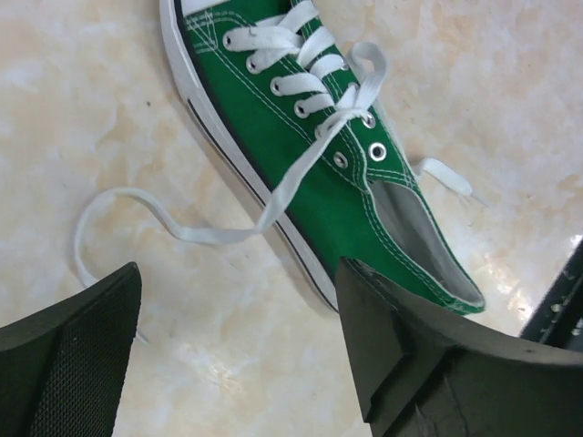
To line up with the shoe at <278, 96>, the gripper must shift right.
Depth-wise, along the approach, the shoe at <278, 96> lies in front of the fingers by 10.3 centimetres.
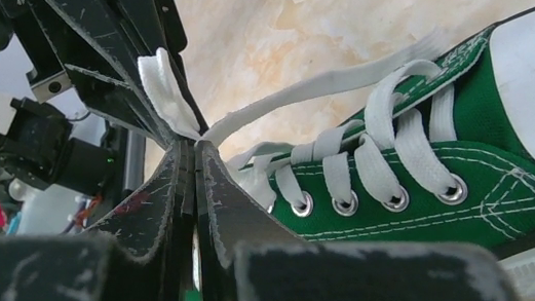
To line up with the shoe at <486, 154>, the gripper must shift right.
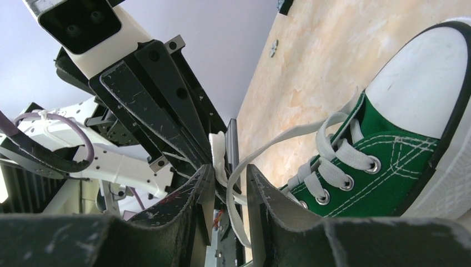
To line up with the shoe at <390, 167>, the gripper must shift right.
